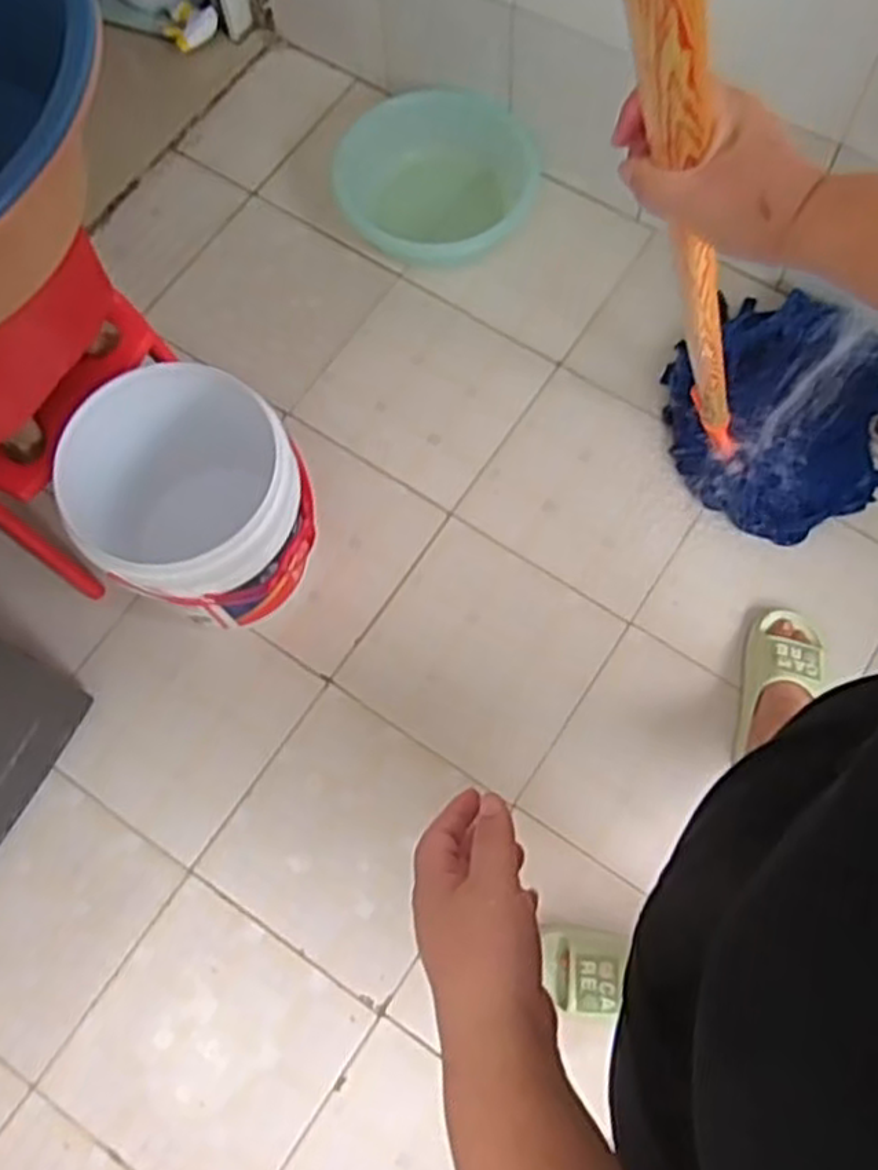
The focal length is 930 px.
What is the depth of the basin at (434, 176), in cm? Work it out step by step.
Endpoints: (332, 176), (539, 176)
True span ≈ 33.2 cm
Span in the image = 539 − 332 = 207 px
Distance = focal length × true span / span in the image = 930 × 33.2 / 207 = 149.2 cm
